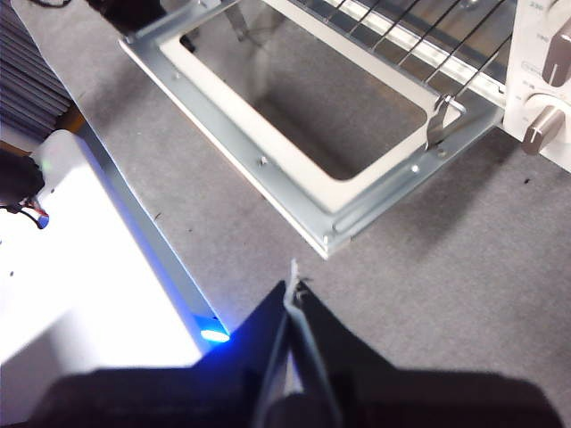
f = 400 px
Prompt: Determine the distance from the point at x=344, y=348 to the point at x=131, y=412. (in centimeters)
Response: About 4.7 centimeters apart.

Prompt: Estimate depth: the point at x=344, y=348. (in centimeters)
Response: That's 8.7 centimeters.

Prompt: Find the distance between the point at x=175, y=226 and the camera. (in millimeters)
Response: Its depth is about 400 millimeters.

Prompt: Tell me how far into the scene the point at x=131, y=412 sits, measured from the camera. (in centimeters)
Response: 5.2 centimeters from the camera.

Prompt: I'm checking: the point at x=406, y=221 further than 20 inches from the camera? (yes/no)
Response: No

